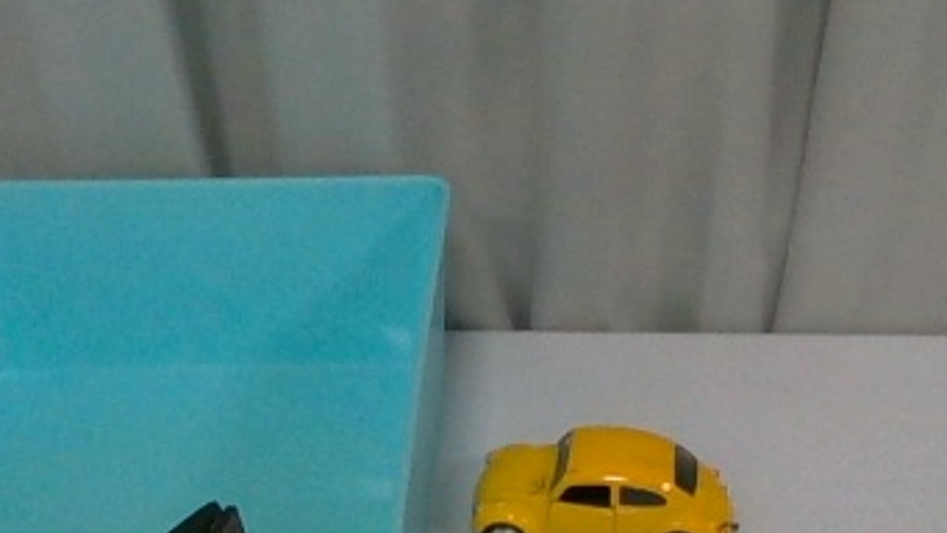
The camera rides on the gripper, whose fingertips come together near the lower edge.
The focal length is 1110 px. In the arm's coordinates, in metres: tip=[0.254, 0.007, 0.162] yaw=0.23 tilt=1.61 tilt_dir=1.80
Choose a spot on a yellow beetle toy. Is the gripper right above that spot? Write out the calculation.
Yellow beetle toy: pixel (604, 492)
Where the gripper would land: below the image
Error right in the image ≈ 0.005 m
Error up in the image ≈ 0.268 m
Image right, in the arm's axes = (cos(yaw), sin(yaw)) = (cos(0.23), sin(0.23)) = (0.974, 0.228)
Image up, in the arm's axes = (-sin(yaw), cos(yaw)) = (-0.228, 0.974)
Move = error right × image right + error up × image up = 0.005 × (0.974, 0.228) + 0.268 × (-0.228, 0.974) = (-0.056, 0.262) m
Target = tip + move = (0.254, 0.007) + (-0.056, 0.262) = (0.198, 0.269) m
Distance to move = √((-0.056)² + 0.262²) = 0.268 m
Lined up (within 0.02 m)? 0.268 ≥ 0.02, so no
